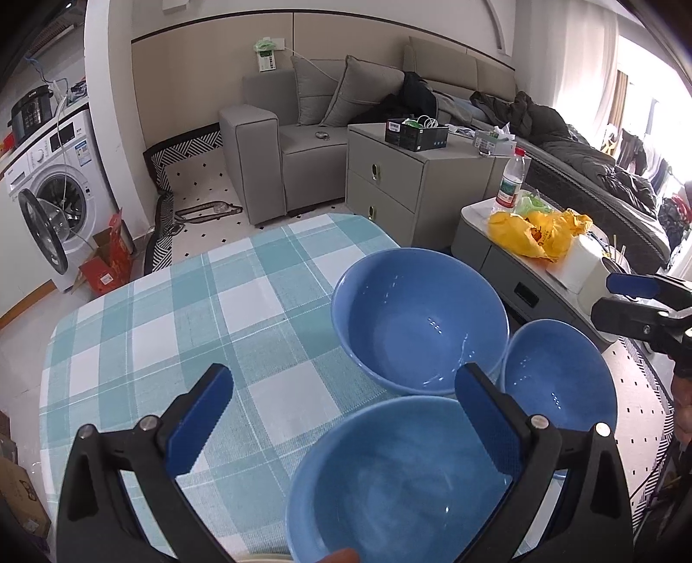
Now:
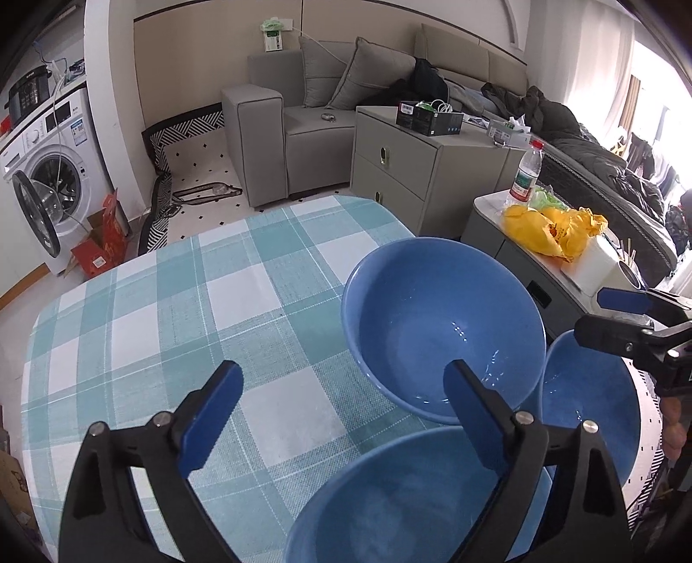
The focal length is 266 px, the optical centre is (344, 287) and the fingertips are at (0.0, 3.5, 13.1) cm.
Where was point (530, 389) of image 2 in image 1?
[492, 369]
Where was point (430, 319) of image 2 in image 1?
[411, 317]
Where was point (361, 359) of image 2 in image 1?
[352, 352]
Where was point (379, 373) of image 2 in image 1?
[369, 363]
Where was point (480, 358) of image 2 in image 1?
[455, 348]
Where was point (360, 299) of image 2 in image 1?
[348, 302]
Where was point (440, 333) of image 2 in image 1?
[420, 328]
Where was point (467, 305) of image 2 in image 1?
[442, 303]
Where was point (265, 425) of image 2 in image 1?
[272, 410]
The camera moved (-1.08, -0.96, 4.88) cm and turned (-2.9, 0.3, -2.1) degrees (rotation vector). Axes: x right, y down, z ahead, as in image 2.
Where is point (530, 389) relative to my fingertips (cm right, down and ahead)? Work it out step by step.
In image 1: (492, 369)
Lens distortion: too large to triangulate
Depth: about 14.0 cm
Right of the camera: about 12.8 cm
Down from the camera: about 7.0 cm
Offset = (right, down, depth) - fingertips = (12.8, 7.0, 14.0) - (0.0, 3.5, 13.1) = (12.8, 3.5, 0.9) cm
Is that point where the fingertips would close? no
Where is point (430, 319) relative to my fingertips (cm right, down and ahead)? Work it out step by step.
In image 1: (411, 317)
Lens distortion: small
Corrected for the turn = (411, 317) rotated by (2.9, -0.3, 2.1) degrees = (408, 306)
Disparity in x = 408 - 430 = -22 px
Pixels from centre = 408 - 344 = 64 px
Depth = (focal length * move right - pixels from centre * move ahead) / disparity = (266 * (-1.08) - 64 * 4.88) / (-22) = (-287.28 - 312.32) / (-22) = -599.6 / (-22) = 27.3 cm
Right of the camera: about 9.2 cm
Down from the camera: about 3.4 cm
Offset = (right, down, depth) - fingertips = (9.2, 3.4, 27.3) - (0.0, 3.5, 13.1) = (9.2, -0.1, 14.2) cm
Is that point where the fingertips would close? no
